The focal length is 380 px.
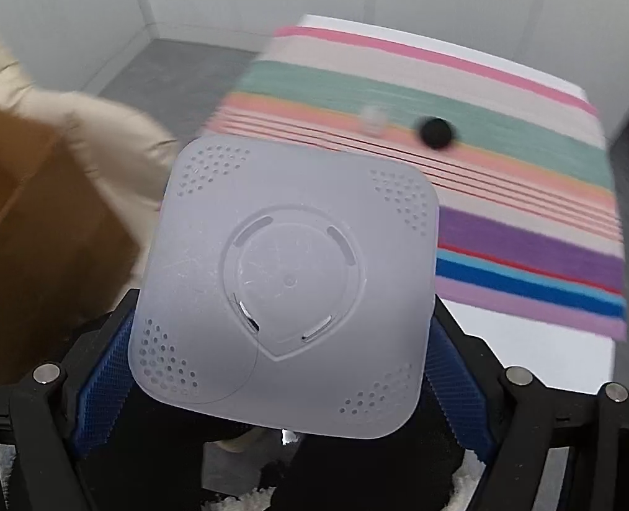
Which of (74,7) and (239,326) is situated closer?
(239,326)

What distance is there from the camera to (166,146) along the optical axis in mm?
409

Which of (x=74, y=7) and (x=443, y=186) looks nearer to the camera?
(x=443, y=186)

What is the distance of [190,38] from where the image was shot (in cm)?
123.4

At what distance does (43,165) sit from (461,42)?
1067 millimetres

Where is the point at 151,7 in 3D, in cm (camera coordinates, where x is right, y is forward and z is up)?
(-61.7, 113.4, 93.2)

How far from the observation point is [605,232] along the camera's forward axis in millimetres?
402

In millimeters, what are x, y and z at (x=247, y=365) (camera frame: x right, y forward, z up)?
(-17, 100, -30)

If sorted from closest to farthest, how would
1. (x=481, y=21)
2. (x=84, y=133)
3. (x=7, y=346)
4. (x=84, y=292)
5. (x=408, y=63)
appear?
(x=7, y=346) → (x=84, y=292) → (x=84, y=133) → (x=408, y=63) → (x=481, y=21)

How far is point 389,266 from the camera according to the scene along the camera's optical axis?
10.8 cm

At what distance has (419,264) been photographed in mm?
109

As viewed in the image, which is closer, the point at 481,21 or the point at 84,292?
the point at 84,292

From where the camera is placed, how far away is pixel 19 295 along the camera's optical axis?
257mm

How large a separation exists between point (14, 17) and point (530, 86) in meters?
1.269

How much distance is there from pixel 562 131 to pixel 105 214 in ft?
2.064

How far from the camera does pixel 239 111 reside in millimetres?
483

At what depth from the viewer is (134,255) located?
0.436m

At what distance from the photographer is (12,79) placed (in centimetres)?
41.7

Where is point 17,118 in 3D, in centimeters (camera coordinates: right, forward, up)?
(-28.1, 26.4, 11.9)

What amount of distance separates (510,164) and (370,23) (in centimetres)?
76.3

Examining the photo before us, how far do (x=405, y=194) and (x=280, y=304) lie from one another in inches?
1.95

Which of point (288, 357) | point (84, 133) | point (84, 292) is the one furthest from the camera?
point (84, 133)

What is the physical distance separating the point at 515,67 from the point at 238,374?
0.667m
